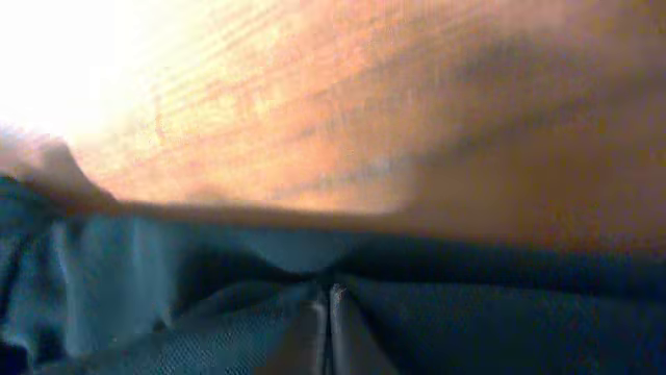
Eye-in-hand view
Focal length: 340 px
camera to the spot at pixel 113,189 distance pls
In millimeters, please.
169
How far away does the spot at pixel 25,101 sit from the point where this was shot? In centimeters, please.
22.4
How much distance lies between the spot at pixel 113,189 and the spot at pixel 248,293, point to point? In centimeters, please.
10.6
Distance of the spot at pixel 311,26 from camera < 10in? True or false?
True.
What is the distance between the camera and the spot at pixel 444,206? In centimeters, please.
8.6
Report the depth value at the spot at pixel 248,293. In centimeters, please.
11.2
